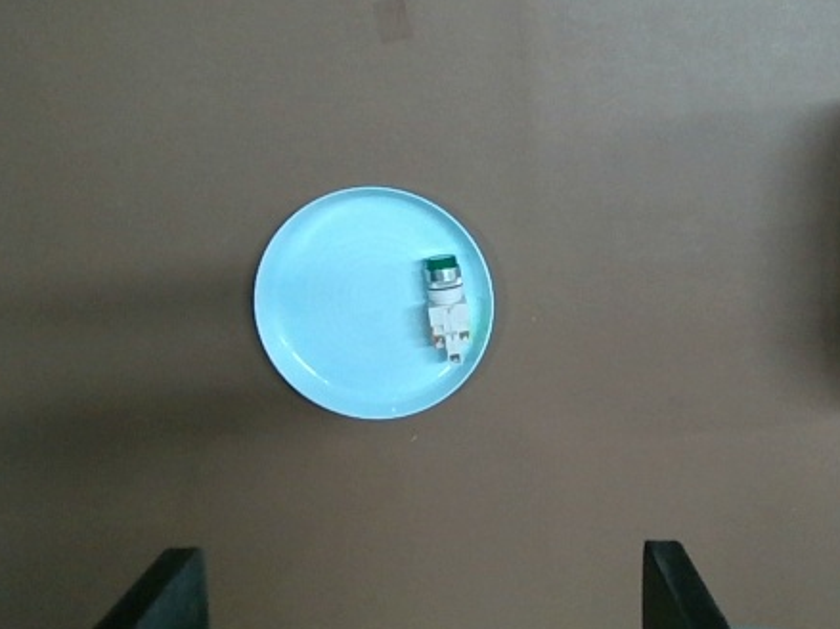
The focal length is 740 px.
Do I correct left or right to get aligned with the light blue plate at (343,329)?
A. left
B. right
A
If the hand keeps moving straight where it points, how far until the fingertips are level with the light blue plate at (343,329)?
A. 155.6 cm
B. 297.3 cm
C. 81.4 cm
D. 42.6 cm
D
